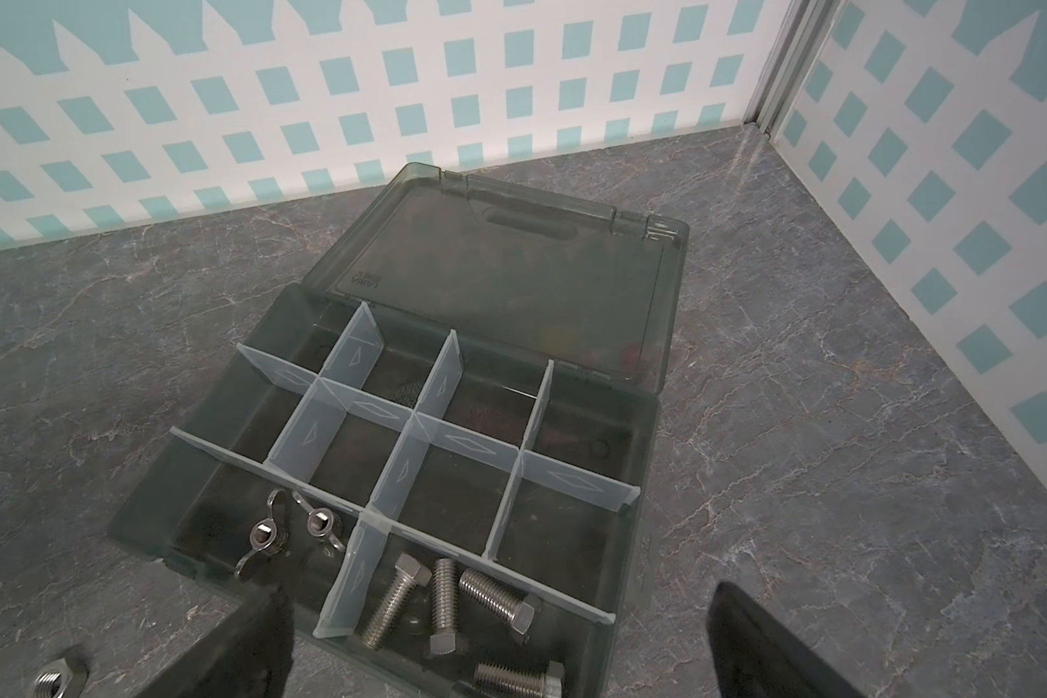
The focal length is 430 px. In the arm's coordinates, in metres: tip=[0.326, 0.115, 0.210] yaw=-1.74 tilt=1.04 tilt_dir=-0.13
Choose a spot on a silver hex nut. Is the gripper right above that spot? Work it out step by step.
Silver hex nut: at (53, 685)
Going straight down, the gripper lands at: (517, 649)
Gap right in the image ≈ -0.276 m
Gap up in the image ≈ -0.015 m
Image right, in the arm's axes = (cos(yaw), sin(yaw)) = (cos(-1.74), sin(-1.74)) = (-0.168, -0.986)
Image up, in the arm's axes = (-sin(yaw), cos(yaw)) = (0.986, -0.168)
Move = gap right * image right + gap up * image up = -0.276 * (-0.168, -0.986) + (-0.015) * (0.986, -0.168) = (0.032, 0.275) m
Target = tip + move = (0.326, 0.115) + (0.032, 0.275) = (0.358, 0.390) m
Distance to move = sqrt(0.032^2 + 0.275^2) = 0.277 m
Lined up (within 0.02 m)? 0.277 >= 0.02, so no
